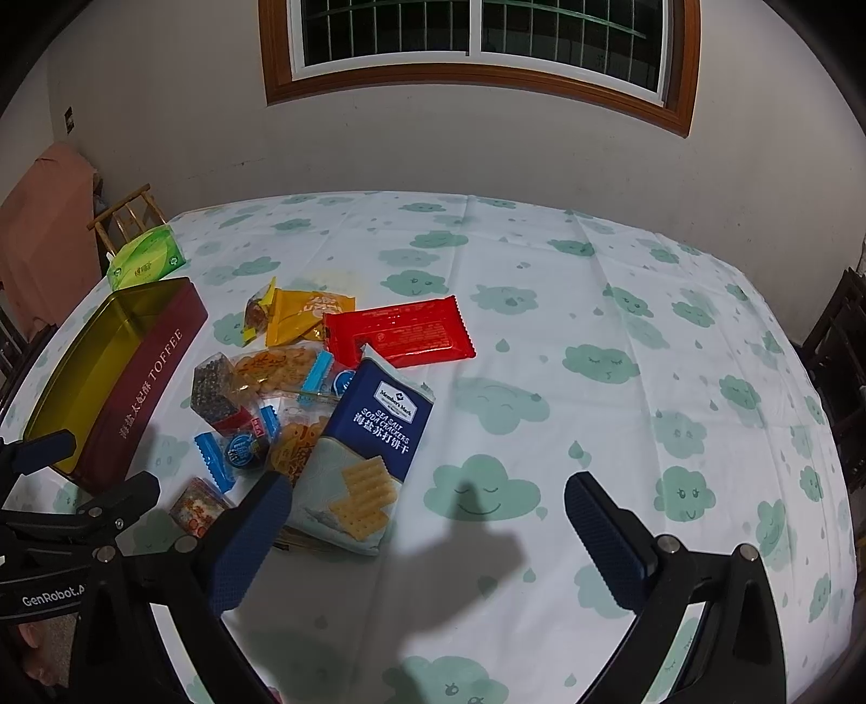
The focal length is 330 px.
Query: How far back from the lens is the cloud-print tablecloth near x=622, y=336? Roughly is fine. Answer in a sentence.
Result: The camera is separated from the cloud-print tablecloth near x=622, y=336 by 279 mm.
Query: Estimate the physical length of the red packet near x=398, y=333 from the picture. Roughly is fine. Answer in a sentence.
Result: Measured along its longest side, the red packet near x=398, y=333 is about 110 mm.
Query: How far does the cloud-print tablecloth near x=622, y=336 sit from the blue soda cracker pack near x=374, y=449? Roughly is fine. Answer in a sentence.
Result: The distance from the blue soda cracker pack near x=374, y=449 to the cloud-print tablecloth near x=622, y=336 is 250 mm.
